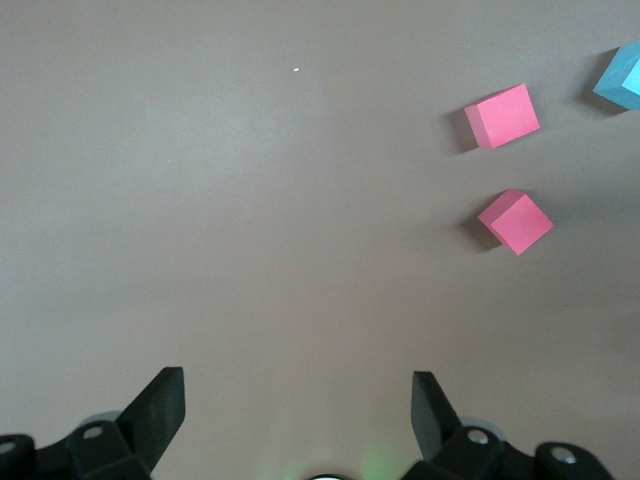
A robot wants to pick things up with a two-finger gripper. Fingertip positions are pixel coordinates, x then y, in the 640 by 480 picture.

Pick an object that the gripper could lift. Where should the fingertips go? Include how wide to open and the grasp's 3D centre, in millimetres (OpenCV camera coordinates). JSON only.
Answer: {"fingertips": [[485, 237], [539, 203]], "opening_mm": 84, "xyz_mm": [264, -33, 539]}

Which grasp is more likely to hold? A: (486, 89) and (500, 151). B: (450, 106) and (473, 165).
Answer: A

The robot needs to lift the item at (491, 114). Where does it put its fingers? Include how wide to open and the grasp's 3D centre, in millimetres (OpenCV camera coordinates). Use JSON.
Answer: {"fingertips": [[488, 87], [511, 147]], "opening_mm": 84, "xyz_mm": [233, -166, 507]}

